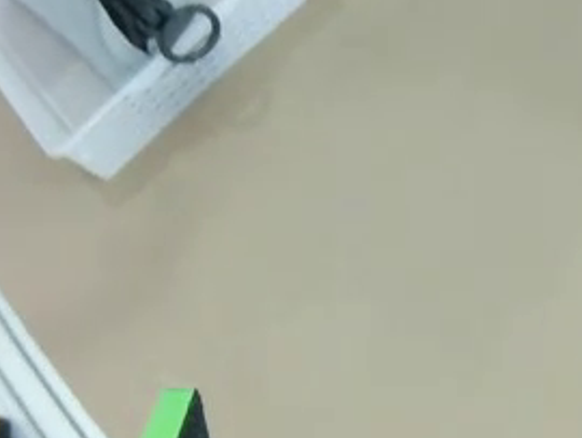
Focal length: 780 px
Input: Please determine how far apart pixel x=175, y=39 and pixel x=117, y=44 are. I need it in cm. Digits only.
Output: 11.3
Input: Which is at less depth: pixel x=117, y=44 or pixel x=289, y=387?
Output: pixel x=289, y=387
Input: Please report the distance between the lens and pixel x=175, y=39. I need it in cm. Digits only.
Output: 47.0
Input: Estimate the distance from the camera to pixel x=225, y=221. I need it in cm. Digits only.
Output: 50.9
